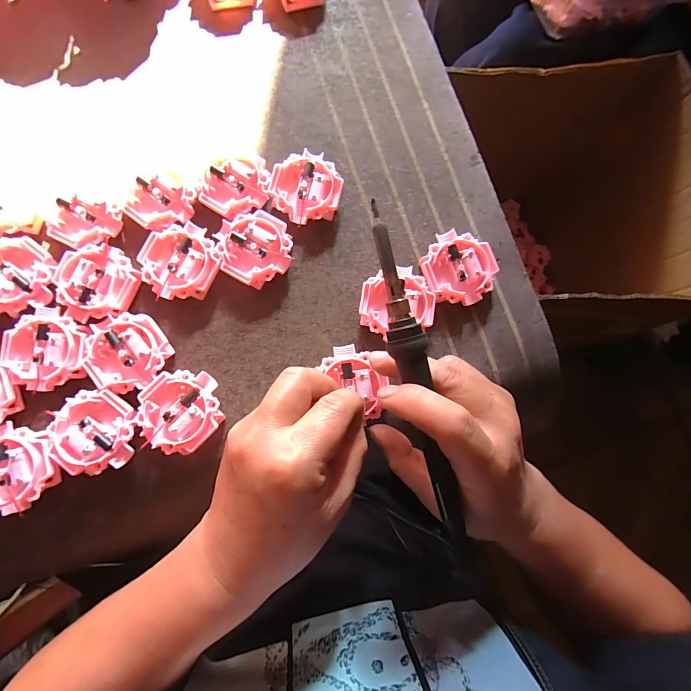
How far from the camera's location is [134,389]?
9.53 inches

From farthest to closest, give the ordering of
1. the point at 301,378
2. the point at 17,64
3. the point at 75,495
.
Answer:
the point at 17,64 → the point at 75,495 → the point at 301,378

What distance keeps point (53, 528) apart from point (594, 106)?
0.994 m

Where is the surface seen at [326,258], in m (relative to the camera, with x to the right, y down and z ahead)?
(-0.014, -0.066, 0.275)

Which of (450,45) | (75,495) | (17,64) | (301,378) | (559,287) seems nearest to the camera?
(301,378)

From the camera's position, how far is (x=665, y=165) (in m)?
0.566

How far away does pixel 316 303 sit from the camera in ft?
0.883

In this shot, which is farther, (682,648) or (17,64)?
(17,64)

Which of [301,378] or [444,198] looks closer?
[301,378]

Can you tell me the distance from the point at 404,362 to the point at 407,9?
0.318 metres

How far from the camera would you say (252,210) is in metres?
0.266

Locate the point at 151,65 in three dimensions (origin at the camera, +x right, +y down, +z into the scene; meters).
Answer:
(-0.157, -0.227, 0.293)

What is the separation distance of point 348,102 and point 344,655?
1.365 ft

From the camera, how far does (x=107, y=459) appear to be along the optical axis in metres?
0.233

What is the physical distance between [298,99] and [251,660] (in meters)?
0.422

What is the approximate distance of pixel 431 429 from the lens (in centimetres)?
17.9

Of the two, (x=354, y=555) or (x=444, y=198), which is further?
(x=354, y=555)

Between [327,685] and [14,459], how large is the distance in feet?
0.800

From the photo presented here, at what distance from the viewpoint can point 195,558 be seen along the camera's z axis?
0.671 ft

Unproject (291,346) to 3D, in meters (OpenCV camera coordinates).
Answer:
(-0.039, 0.001, 0.264)

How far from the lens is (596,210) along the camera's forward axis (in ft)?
2.378

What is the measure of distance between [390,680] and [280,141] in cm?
38.6

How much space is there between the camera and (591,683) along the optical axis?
225mm
